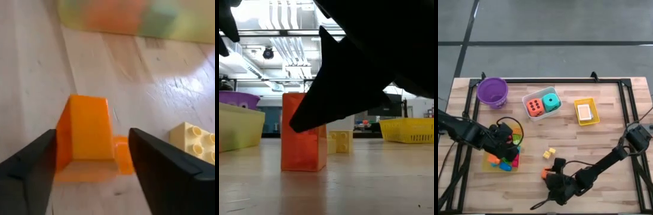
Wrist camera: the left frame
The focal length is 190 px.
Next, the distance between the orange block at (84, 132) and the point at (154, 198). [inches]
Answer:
1.5in
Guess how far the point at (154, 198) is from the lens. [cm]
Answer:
8.3cm
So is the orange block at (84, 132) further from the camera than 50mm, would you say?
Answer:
yes
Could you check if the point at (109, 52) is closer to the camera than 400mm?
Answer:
yes
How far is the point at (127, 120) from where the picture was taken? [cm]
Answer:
17.4cm
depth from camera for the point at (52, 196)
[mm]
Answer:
121mm
